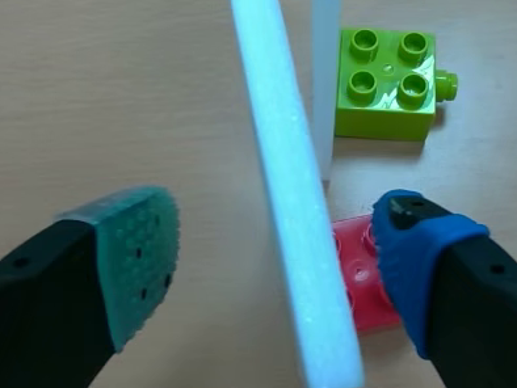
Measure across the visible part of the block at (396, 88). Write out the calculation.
Physical size ~ 3.7 cm
Opposite edges: (393, 139), (400, 32)
Apparent size = sqrt((400 - 393)**2 + (139 - 32)**2) = 107 px
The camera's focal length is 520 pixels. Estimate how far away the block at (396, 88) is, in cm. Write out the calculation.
Distance from the camera = focal length * physical size / apparent size = 520 * 3.7 / 107 = 18.0 cm
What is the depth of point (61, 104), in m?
0.199
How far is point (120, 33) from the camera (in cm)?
21.1
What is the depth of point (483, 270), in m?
0.100
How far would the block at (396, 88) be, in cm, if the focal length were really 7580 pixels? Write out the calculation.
Distance from the camera = focal length * physical size / apparent size = 7580 * 3.7 / 107 = 262.1 cm
